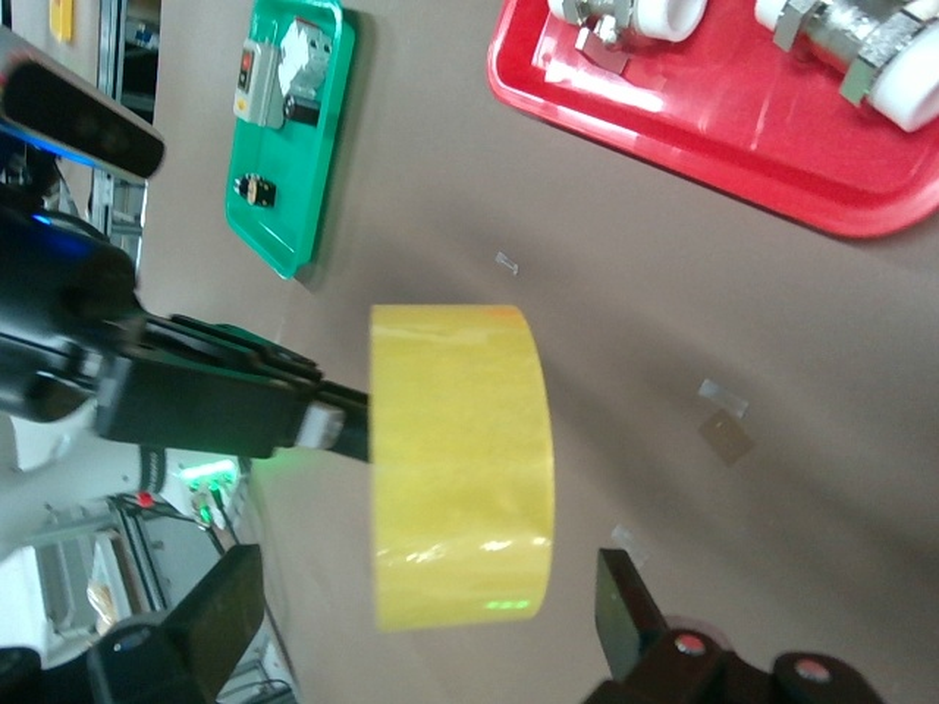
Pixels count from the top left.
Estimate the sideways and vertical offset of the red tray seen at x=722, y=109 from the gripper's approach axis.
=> Right by 164 millimetres, up by 186 millimetres
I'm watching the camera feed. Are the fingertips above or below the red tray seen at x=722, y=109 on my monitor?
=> Below
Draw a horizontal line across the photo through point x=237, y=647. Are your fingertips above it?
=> Yes
